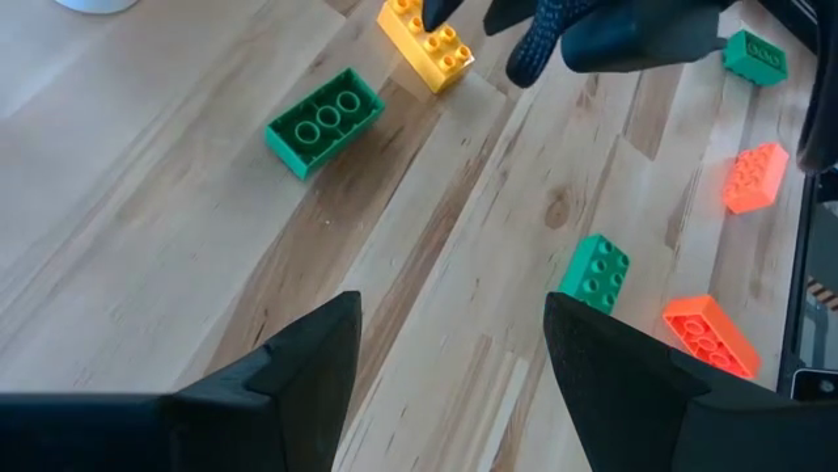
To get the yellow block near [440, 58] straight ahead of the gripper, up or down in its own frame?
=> up
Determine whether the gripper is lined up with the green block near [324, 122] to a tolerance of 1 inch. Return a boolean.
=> false
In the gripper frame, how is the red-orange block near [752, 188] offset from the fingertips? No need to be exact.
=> right 11 inches, down 1 inch, forward 10 inches
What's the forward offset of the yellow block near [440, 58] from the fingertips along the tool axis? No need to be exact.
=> 8 inches
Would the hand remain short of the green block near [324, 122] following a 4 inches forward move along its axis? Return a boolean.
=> true
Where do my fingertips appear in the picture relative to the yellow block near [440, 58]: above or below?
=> below
